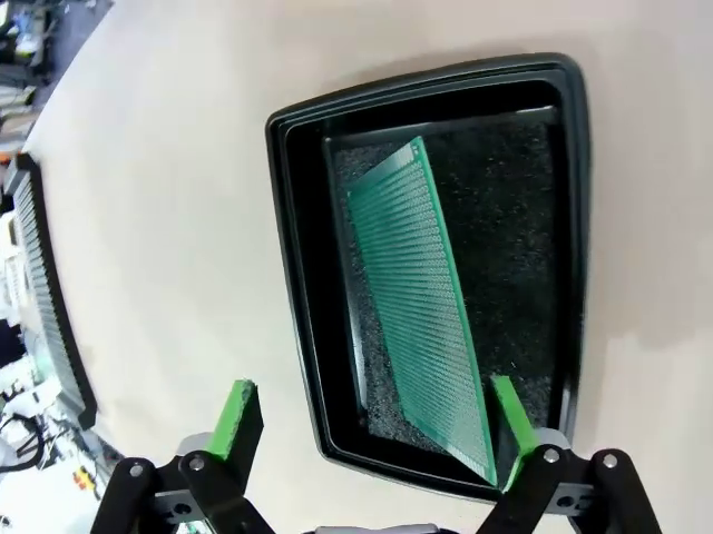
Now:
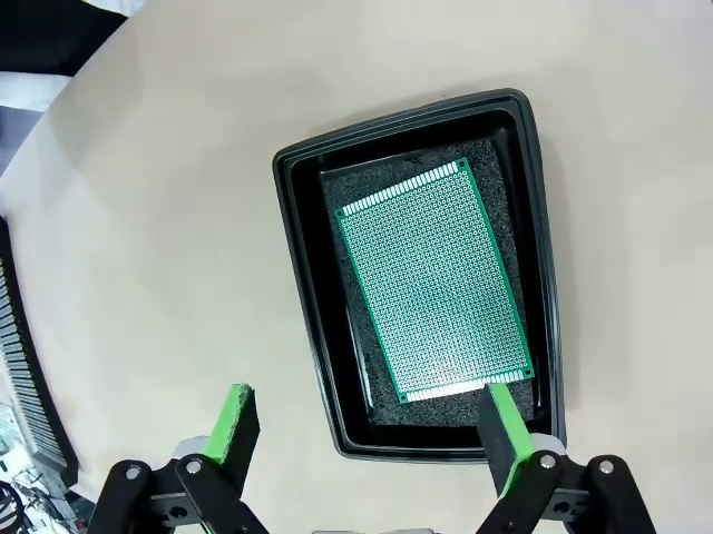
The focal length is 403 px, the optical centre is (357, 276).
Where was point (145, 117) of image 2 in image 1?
[159, 68]
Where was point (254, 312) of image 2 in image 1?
[254, 287]
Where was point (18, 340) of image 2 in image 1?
[46, 283]
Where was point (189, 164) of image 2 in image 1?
[198, 120]
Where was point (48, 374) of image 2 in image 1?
[73, 318]
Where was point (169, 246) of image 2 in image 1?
[177, 206]
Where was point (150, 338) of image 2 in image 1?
[160, 298]
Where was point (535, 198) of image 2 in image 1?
[581, 202]
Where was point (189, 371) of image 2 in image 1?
[193, 337]
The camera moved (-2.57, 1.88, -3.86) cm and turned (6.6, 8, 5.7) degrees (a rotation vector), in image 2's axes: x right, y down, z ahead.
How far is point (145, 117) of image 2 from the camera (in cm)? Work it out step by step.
Match in image 1: (159, 68)
Lens distortion: too large to triangulate
Depth ≈ 28.9 cm
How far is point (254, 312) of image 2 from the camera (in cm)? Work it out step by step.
Match in image 1: (254, 287)
Lens distortion: small
Without the rotation = (254, 287) rotated by (-6.6, -8, -5.7) degrees = (194, 349)
Shift in x = 194 - 254 = -60 px
Pixels from centre = 194 - 357 = -163 px
Depth = (focal length * move right - pixels from centre * move ahead) / shift = (403 * (-2.57) - (-163) * (-3.86)) / (-60) = (-1035.71 - 629.18) / (-60) = -1664.89 / (-60) = 27.7 cm
